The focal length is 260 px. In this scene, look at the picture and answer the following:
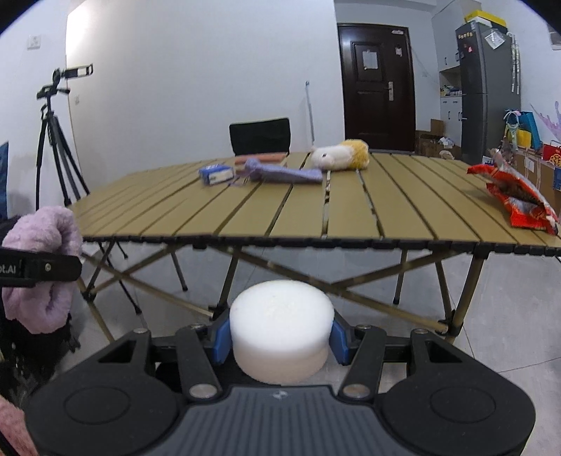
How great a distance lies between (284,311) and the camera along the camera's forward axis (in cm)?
11.3

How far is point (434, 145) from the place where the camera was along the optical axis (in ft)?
9.363

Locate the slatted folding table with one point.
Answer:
(210, 214)

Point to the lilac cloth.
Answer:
(42, 305)

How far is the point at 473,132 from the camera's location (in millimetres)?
1938

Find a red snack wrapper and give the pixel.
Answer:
[515, 200]

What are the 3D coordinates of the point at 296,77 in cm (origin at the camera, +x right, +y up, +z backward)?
(10.6, 125.2, -154.0)

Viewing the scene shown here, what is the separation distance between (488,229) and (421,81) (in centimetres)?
423.5

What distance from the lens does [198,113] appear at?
70.70 inches

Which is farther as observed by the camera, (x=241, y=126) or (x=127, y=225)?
(x=241, y=126)

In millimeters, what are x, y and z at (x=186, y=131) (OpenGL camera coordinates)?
(-790, 1011, -1885)

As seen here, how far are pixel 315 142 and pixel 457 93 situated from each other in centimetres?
264.5

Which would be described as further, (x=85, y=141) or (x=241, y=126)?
(x=85, y=141)

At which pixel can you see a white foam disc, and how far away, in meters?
(281,328), 0.107 meters

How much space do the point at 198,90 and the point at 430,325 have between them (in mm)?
2134

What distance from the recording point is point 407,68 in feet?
9.484

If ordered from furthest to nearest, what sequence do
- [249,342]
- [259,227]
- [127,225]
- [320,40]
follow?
[320,40]
[127,225]
[259,227]
[249,342]

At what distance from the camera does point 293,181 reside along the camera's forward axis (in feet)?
1.401

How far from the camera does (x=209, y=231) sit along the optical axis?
11.32 inches

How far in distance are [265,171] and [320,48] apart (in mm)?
1651

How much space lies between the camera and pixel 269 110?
1705 mm
